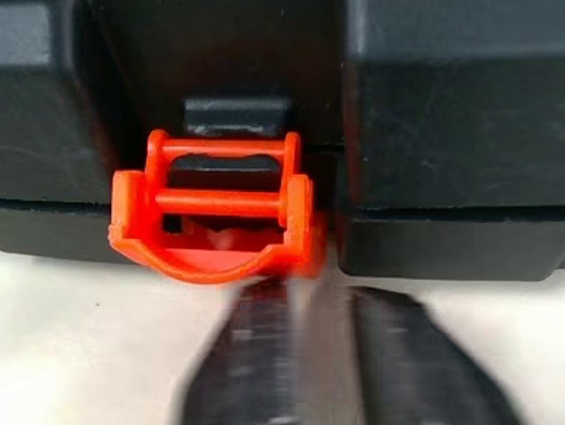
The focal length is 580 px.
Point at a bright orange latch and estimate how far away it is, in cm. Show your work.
Pixel: (204, 255)
Opposite edges: (113, 206), (312, 208)
Size in the image = √((312 - 113)² + (208 - 206)²) = 199 px
True size ≈ 2.7 cm
Depth = focal length · true size / size in the image = 580 · 2.7 / 199 = 7.9 cm
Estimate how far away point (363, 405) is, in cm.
7.9
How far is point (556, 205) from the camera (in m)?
0.081
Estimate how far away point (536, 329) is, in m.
0.108
